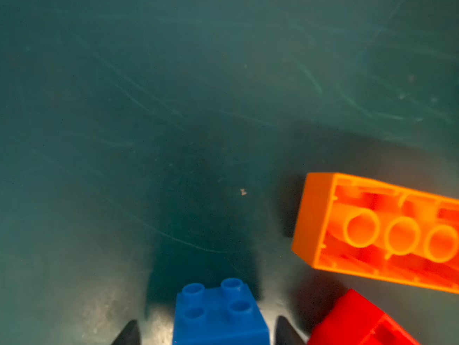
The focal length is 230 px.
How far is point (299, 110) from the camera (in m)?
0.10
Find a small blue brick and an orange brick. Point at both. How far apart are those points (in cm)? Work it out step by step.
Small blue brick: pixel (220, 330), depth: about 7.7 cm
Orange brick: pixel (376, 230), depth: about 8.4 cm
Gap in the image plane: about 6.3 cm
Depth gap = 8.4 - 7.7 = 0.7 cm
Distance = sqrt(gap in the image plane^2 + depth gap^2) = sqrt(6.3^2 + 0.7^2) = 6.3 cm
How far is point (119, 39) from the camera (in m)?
0.09
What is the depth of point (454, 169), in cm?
10.5
